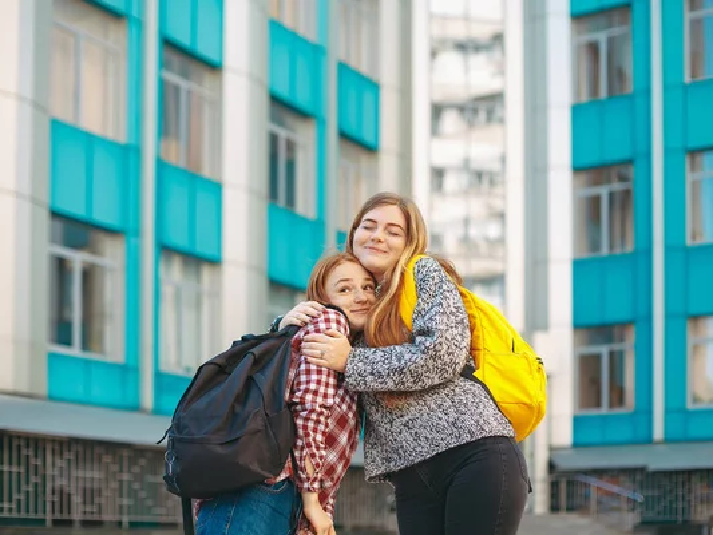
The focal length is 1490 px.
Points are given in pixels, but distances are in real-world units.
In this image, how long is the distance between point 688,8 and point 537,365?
26.1 metres

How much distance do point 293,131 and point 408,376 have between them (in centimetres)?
2305

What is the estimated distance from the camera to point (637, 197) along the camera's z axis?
1173 inches

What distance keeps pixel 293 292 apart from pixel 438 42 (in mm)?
8217

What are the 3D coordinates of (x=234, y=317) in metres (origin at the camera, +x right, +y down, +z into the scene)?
(-2.01, 0.83, 24.67)

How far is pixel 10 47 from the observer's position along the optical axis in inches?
743

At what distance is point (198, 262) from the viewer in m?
24.0

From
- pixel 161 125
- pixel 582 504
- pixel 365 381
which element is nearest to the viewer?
pixel 365 381

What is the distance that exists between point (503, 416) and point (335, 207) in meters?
23.9

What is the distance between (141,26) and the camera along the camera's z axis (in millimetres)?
22338

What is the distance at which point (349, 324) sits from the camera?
4962mm

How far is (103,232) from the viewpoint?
2134cm

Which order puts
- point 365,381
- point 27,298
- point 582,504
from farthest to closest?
point 582,504, point 27,298, point 365,381

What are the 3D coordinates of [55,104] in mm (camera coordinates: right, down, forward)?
(-4031, -2177, 20019)

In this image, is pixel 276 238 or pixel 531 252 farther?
pixel 531 252

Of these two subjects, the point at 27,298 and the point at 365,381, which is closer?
the point at 365,381

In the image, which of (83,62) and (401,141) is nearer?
(83,62)

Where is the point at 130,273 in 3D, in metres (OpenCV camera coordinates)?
(-3.30, 0.09, 21.82)

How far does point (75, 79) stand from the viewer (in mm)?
20658

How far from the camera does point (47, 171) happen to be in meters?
19.5

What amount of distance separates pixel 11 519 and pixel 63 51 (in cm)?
639

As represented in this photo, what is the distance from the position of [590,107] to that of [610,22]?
185cm

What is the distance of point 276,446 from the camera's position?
14.9 feet
